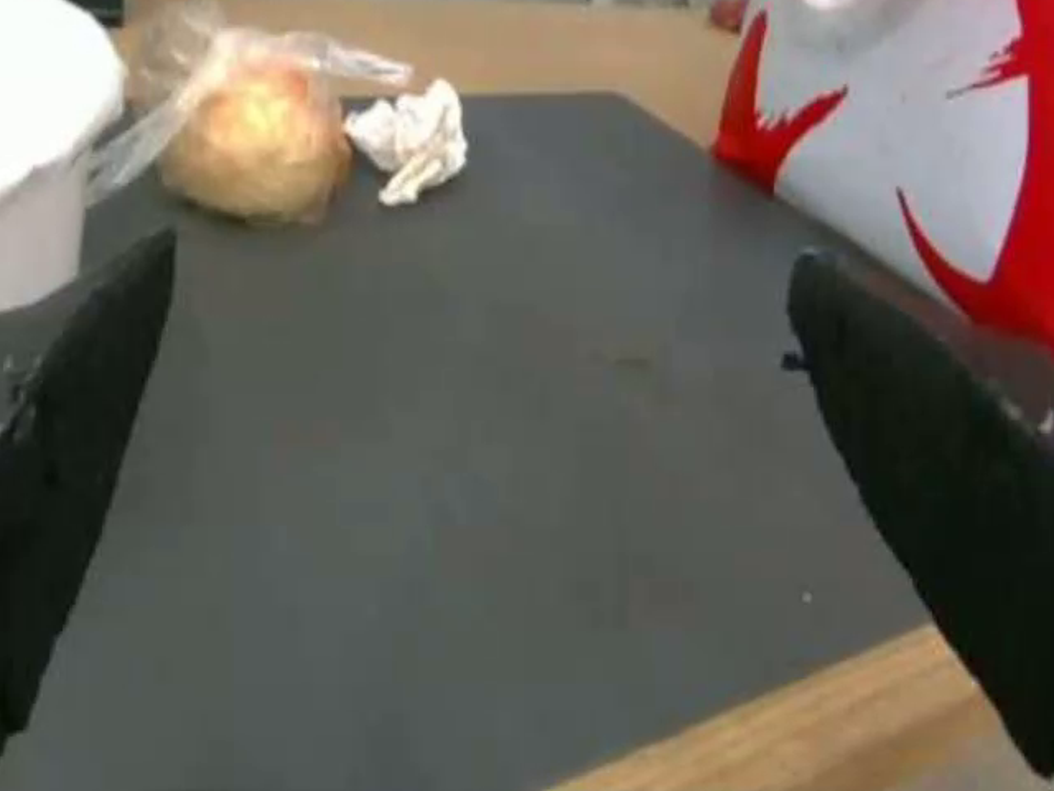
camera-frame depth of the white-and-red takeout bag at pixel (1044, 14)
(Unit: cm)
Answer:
Approx. 31.9cm.
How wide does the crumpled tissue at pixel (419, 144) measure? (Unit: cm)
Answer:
Approx. 5.3cm.
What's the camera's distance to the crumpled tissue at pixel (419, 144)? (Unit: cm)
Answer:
Approx. 41.6cm.
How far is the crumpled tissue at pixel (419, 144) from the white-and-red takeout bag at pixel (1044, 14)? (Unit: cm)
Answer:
Approx. 27.1cm.
